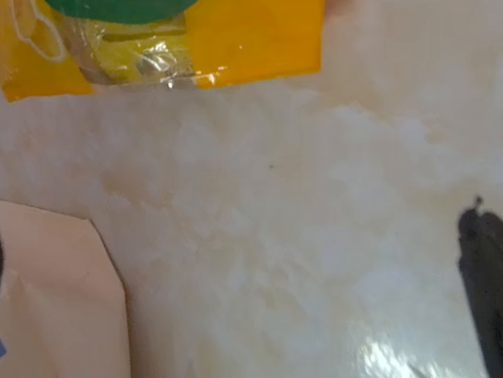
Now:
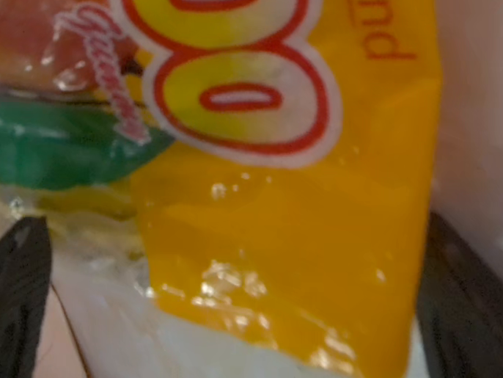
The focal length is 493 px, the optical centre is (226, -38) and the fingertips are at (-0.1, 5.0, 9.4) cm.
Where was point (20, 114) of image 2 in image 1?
out of view
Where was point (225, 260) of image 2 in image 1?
[231, 51]
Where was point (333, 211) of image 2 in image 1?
[285, 10]
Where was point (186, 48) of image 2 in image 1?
out of view
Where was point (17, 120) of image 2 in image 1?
out of view
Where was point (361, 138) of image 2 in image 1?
out of view
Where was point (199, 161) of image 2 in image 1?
out of view
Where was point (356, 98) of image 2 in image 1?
out of view
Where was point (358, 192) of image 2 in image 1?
[292, 4]
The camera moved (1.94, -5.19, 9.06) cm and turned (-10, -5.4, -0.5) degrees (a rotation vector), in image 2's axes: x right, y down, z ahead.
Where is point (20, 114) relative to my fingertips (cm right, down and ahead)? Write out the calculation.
Same point in image 1: out of view, so can't triangulate
Estimated depth ≈ 8.8 cm
Right of the camera = (x - centre x) × depth / focal length = (20 - 226) × 8.8 / 493 = -3.7 cm
Down from the camera = (y - centre y) × depth / focal length = (114 - (-38)) × 8.8 / 493 = 2.7 cm
Offset = (right, down, depth) - fingertips = (-3.7, 2.7, 8.8) - (-0.1, 5.0, 9.4) = (-3.6, -2.3, -0.6) cm
Would the fingertips close on that exact spot? no
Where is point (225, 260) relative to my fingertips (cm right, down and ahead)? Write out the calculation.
Same point in image 1: (231, 51)
Lens distortion: small
With the camera's turn undone = (231, 51) rotated by (10, 5.4, 0.5) degrees = (277, -36)
Shift in y = -36 - 260 = -296 px
Pixels from centre = -36 - (-38) = 2 px
Depth = (focal length × move down - pixels from centre × move ahead) / shift = (493 × (-5.19) - 2 × 9.06) / (-296) = (-2558.67 - 18.12) / (-296) = -2576.79 / (-296) = 8.7 cm
Right of the camera ≈ 0.0 cm
Down from the camera ≈ 4.9 cm
Offset = (right, down, depth) - fingertips = (0.0, 4.9, 8.7) - (-0.1, 5.0, 9.4) = (0.1, -0.1, -0.7) cm
Would the fingertips close on that exact spot? yes
